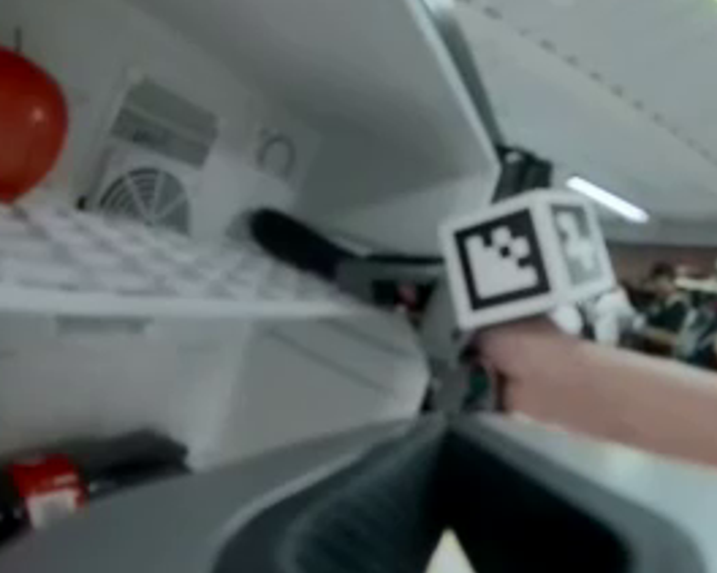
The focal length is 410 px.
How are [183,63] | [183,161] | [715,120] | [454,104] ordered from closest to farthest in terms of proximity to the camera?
1. [454,104]
2. [183,63]
3. [183,161]
4. [715,120]

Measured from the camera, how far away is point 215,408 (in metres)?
0.47

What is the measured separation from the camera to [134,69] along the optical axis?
25.7cm

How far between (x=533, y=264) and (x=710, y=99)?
3.19 meters

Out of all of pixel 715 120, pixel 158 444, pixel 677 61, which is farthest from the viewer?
pixel 715 120

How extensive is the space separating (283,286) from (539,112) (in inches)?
147.73

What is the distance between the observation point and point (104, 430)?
0.35 meters

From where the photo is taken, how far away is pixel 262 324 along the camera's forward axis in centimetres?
46.6

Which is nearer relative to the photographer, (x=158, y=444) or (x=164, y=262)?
(x=164, y=262)

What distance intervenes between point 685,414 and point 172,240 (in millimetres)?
350

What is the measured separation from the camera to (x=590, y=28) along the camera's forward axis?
1.97m

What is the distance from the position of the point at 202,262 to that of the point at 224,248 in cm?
9.4

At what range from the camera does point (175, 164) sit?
1.042ft

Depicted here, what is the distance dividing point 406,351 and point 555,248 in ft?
0.72

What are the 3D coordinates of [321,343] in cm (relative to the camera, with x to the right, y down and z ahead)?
(-3.8, 5.9, 43.3)

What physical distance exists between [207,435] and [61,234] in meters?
0.34

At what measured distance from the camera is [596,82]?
2480 mm

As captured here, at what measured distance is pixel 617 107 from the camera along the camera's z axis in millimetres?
2536

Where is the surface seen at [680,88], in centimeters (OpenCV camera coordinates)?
(220.5, -133.1, 205.5)

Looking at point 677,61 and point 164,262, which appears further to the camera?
point 677,61

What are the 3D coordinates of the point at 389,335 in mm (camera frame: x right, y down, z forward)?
(29, 48, 400)

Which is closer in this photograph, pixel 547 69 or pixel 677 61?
pixel 677 61

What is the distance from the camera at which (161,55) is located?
268 millimetres
